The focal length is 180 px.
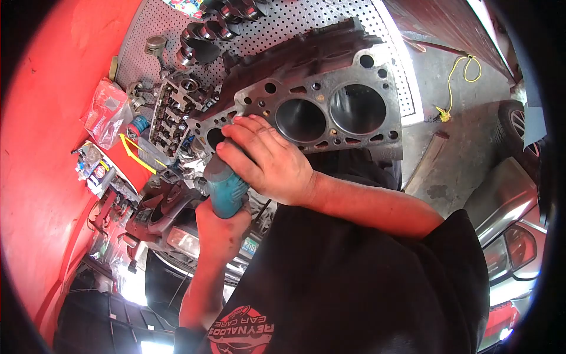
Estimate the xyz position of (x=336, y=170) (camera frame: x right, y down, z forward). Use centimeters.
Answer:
(14.1, -2.9, 41.2)

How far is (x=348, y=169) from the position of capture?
40.7cm

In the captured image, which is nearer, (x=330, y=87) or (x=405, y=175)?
(x=330, y=87)

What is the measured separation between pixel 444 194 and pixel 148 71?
2.400m

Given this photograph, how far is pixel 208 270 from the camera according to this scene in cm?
22.2

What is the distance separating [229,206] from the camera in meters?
0.220

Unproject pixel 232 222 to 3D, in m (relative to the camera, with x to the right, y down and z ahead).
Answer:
(-0.057, 0.051, 0.226)

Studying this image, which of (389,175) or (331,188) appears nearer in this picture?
(331,188)

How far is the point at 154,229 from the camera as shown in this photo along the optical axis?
5.592ft

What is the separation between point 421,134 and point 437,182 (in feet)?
1.937

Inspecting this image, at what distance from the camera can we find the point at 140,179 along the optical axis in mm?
938

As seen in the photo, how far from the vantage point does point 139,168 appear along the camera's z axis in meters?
0.884

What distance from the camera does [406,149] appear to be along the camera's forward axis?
3.464ft

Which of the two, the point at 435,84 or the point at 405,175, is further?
the point at 405,175

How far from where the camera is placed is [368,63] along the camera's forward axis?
145 mm

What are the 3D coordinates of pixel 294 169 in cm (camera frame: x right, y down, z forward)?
(2.3, -1.8, 23.4)

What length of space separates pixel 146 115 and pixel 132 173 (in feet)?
1.264

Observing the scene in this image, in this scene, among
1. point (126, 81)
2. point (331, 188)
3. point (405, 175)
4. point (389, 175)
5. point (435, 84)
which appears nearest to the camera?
point (331, 188)

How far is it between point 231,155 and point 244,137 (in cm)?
3.0

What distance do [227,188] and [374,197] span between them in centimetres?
20.1

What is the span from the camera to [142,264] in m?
2.049

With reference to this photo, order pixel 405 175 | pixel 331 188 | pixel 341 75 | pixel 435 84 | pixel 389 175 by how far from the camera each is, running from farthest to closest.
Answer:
1. pixel 405 175
2. pixel 435 84
3. pixel 389 175
4. pixel 331 188
5. pixel 341 75

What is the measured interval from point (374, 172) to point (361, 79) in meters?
0.285
